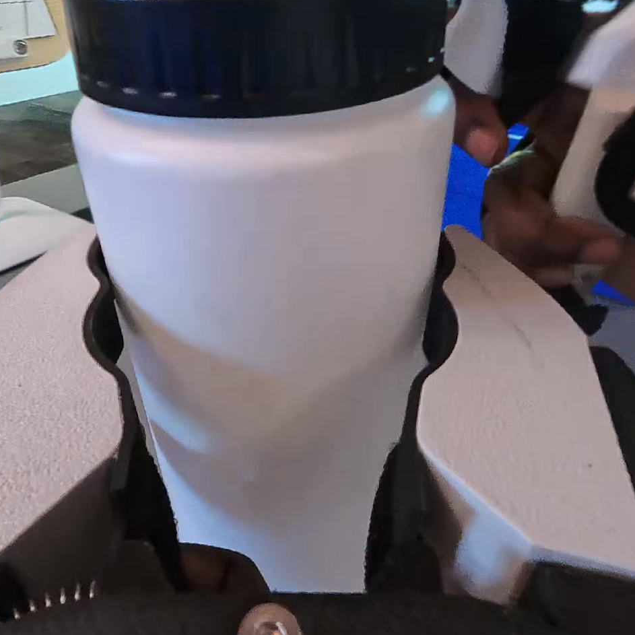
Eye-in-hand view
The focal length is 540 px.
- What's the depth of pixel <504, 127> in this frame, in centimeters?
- 15.9 cm
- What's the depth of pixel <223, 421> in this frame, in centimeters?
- 10.6 cm
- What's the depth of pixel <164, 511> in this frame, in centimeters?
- 16.9 cm
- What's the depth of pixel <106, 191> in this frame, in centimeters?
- 8.5 cm
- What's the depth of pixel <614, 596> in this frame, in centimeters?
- 6.2 cm
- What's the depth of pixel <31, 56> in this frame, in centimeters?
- 41.9 cm
